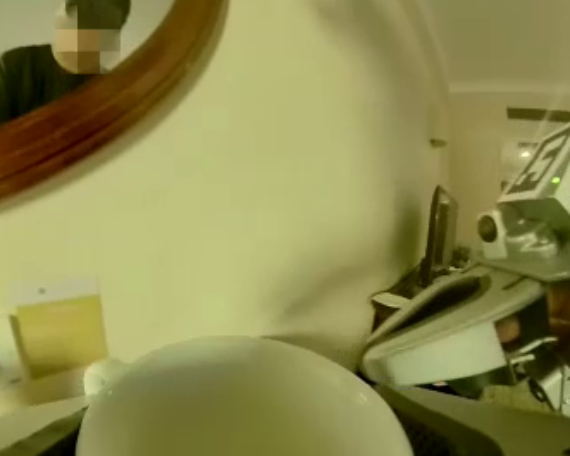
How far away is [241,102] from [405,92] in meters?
1.29

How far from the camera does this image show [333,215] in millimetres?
729

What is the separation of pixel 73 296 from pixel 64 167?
0.495 feet

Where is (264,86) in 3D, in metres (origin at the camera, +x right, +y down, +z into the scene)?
(-0.035, -0.279, 0.489)

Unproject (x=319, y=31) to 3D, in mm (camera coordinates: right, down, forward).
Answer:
(107, -541, 648)

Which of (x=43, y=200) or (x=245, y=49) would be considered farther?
(x=245, y=49)

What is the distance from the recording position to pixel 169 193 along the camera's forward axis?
34.4 cm

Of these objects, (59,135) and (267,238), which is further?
(267,238)

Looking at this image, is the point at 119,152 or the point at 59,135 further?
the point at 119,152

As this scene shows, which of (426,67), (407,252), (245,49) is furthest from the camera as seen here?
(426,67)

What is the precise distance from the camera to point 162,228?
337 mm

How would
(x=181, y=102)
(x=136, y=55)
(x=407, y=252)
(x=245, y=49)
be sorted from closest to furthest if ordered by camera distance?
(x=136, y=55)
(x=181, y=102)
(x=245, y=49)
(x=407, y=252)

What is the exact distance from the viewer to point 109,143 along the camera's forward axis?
0.860ft

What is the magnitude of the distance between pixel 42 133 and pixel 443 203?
1536mm

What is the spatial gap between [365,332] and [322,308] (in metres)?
0.46

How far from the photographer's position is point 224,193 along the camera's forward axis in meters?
0.42

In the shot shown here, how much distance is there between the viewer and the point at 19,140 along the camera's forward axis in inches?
6.98

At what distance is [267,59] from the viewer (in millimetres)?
493

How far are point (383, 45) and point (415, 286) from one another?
1126mm

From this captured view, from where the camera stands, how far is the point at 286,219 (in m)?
0.56

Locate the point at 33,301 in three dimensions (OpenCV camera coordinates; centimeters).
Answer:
(-27.6, 7.5, 20.1)

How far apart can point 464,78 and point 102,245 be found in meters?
4.11

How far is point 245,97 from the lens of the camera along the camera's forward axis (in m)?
0.45
